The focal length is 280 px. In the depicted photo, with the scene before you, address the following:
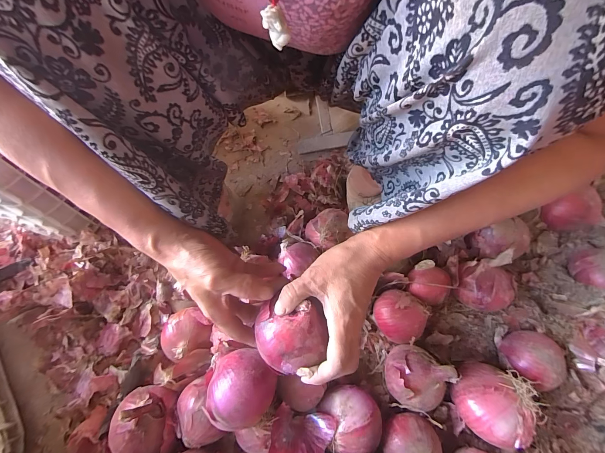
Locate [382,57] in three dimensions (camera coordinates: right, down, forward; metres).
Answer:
(0.052, -0.109, 0.181)

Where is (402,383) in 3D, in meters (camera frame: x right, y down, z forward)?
(0.129, 0.204, 0.363)

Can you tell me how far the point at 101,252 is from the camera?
20.46 inches

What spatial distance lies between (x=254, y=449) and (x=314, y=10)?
0.46 metres

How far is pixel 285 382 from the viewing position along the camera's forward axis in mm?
369

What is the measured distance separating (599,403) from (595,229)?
267 mm

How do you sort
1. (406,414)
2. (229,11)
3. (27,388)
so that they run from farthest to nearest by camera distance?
(27,388) → (406,414) → (229,11)

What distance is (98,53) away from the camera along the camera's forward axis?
17.0 centimetres

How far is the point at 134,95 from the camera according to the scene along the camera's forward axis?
0.20 metres

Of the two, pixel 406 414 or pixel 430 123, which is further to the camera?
pixel 406 414

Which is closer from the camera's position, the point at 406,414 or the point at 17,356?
the point at 406,414

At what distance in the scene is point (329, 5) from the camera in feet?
0.55

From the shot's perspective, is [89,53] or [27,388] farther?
[27,388]

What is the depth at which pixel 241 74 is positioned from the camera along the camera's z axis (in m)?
0.33

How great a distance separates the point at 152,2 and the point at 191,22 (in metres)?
0.04

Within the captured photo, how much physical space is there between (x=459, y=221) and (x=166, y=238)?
276mm

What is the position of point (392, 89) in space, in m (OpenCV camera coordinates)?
(0.060, -0.091, 0.186)

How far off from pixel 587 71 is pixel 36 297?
0.72 metres

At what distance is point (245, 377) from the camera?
0.32 metres

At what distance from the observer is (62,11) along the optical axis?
0.15 m

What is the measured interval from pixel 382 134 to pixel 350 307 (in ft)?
0.52

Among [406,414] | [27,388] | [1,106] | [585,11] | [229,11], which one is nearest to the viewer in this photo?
[585,11]

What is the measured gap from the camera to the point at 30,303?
0.49 meters
